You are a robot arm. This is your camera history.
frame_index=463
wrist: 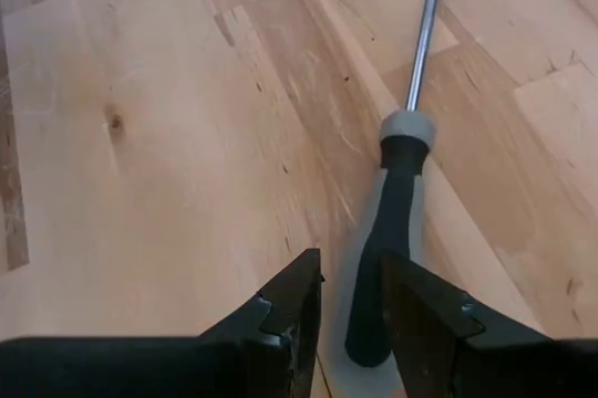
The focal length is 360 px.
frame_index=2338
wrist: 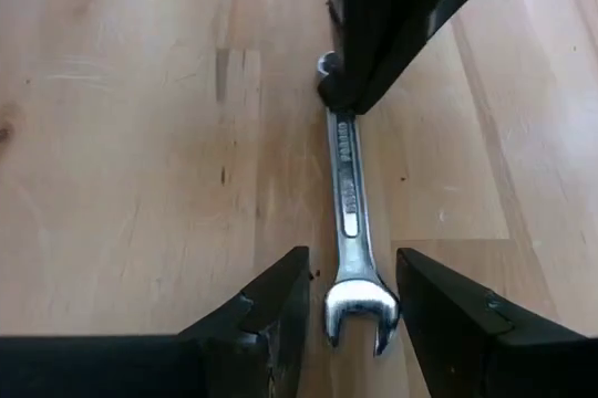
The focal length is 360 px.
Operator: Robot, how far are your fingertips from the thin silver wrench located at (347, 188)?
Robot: 2.6 cm, roughly.
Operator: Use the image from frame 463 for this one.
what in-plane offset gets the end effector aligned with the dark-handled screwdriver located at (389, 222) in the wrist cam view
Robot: Shift it 1.4 cm to the right and 0.3 cm up.
